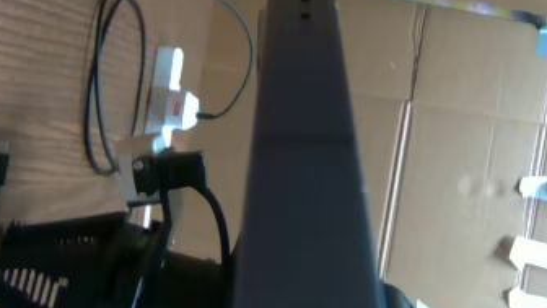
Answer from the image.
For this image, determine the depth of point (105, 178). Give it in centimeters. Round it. 57
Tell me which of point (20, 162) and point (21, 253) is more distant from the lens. point (20, 162)
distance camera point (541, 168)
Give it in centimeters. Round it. 112
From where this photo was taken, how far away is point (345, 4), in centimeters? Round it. 112
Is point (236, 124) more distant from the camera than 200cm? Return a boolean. false
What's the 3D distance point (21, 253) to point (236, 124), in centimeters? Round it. 83
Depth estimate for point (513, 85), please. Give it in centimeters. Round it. 111
